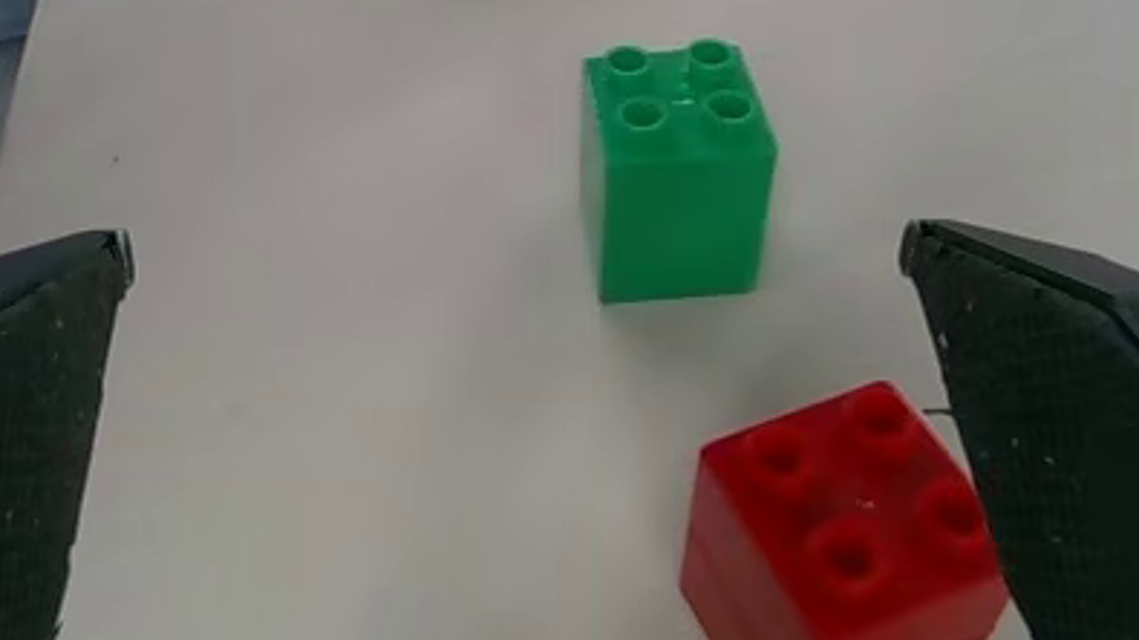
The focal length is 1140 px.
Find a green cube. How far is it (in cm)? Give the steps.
Location: (681, 165)
Edges: (671, 50), (692, 294)
Apparent span = sqrt((692 - 671)^2 + (294 - 50)^2) = 245 px
Actual span: about 4.7 cm
Distance from the camera = focal length * actual span / apparent span = 1140 * 4.7 / 245 = 21.9 cm
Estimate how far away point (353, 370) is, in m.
0.214
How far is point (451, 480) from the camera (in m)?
0.194
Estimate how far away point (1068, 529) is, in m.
0.078
